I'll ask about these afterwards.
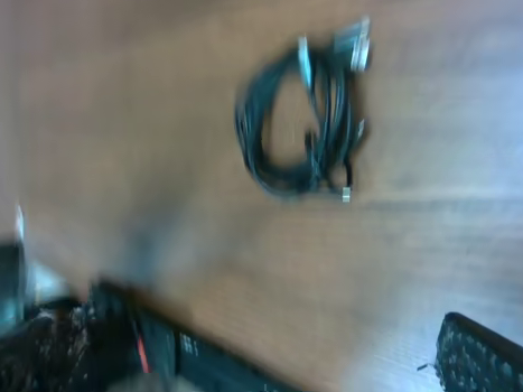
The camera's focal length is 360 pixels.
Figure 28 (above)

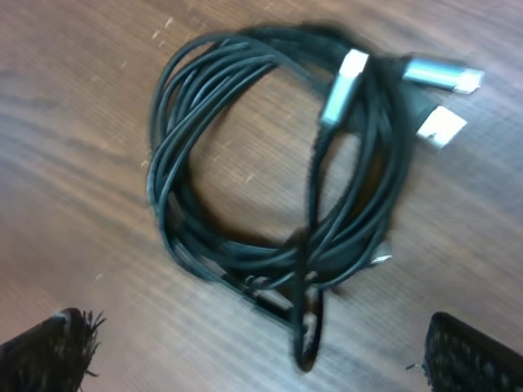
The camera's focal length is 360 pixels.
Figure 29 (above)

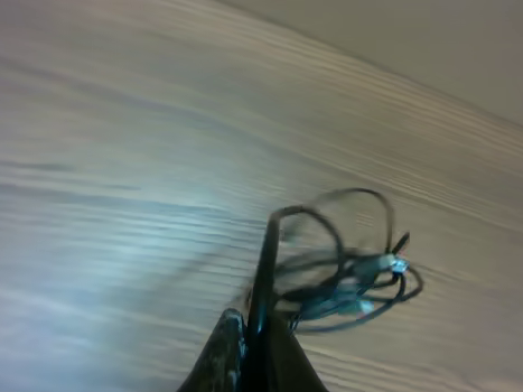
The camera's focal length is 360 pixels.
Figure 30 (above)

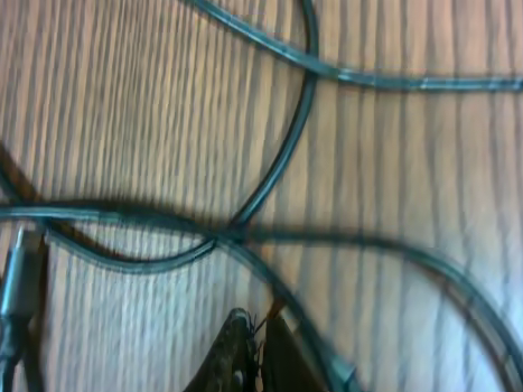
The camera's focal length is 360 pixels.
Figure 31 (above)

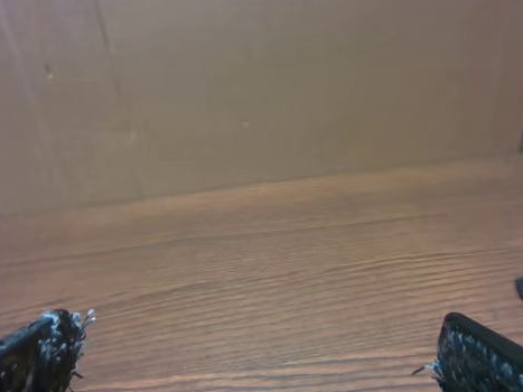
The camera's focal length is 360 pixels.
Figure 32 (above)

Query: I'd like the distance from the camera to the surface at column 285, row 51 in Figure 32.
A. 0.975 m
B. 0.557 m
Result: B. 0.557 m
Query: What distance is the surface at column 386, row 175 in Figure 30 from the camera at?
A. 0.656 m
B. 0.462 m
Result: B. 0.462 m
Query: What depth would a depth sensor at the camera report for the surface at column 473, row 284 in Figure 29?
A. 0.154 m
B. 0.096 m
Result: A. 0.154 m
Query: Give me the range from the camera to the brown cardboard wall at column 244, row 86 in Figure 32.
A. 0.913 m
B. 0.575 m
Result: B. 0.575 m
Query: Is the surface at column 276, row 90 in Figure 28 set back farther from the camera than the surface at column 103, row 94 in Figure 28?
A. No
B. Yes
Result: A. No
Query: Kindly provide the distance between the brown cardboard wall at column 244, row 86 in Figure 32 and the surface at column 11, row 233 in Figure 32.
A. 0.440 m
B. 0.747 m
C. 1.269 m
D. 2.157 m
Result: A. 0.440 m
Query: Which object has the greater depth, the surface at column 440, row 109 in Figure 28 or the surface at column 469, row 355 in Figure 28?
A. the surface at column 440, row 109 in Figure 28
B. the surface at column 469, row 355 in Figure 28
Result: A. the surface at column 440, row 109 in Figure 28
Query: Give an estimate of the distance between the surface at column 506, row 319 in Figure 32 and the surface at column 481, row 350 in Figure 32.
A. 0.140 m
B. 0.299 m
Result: B. 0.299 m
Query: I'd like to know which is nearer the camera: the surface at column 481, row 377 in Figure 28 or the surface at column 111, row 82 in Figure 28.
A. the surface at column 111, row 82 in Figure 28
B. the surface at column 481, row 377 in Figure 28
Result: B. the surface at column 481, row 377 in Figure 28
